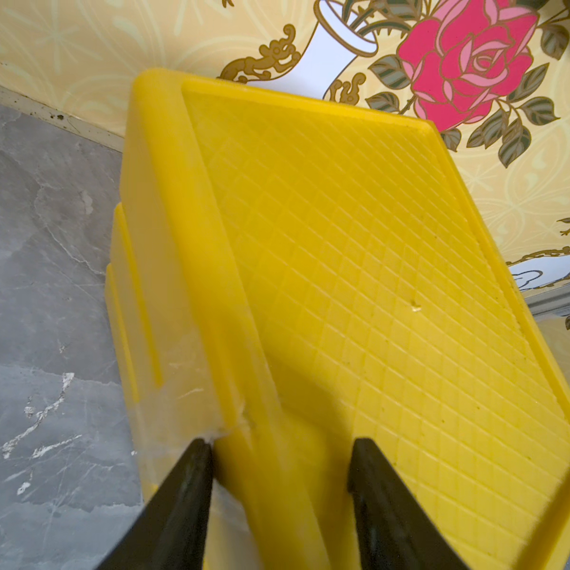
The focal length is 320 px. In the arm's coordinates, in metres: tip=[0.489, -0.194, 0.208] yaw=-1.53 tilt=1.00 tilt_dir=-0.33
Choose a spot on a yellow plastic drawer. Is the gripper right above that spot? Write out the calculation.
Yellow plastic drawer: pixel (319, 315)
Where the gripper would land: (276, 456)
Offset right in the image ≈ 0.013 m
Offset up in the image ≈ 0.041 m
Image right, in the arm's axes = (cos(yaw), sin(yaw)) = (cos(-1.53), sin(-1.53)) = (0.041, -0.999)
Image up, in the arm's axes = (-sin(yaw), cos(yaw)) = (0.999, 0.041)
Move = offset right · image right + offset up · image up = 0.013 · (0.041, -0.999) + 0.041 · (0.999, 0.041) = (0.041, -0.011) m
New position = tip + move = (0.489, -0.194) + (0.041, -0.011) = (0.530, -0.205) m
Length of the move = √(0.041² + (-0.011)²) = 0.042 m
Lined up (within 0.02 m)? 0.042 ≥ 0.02, so no
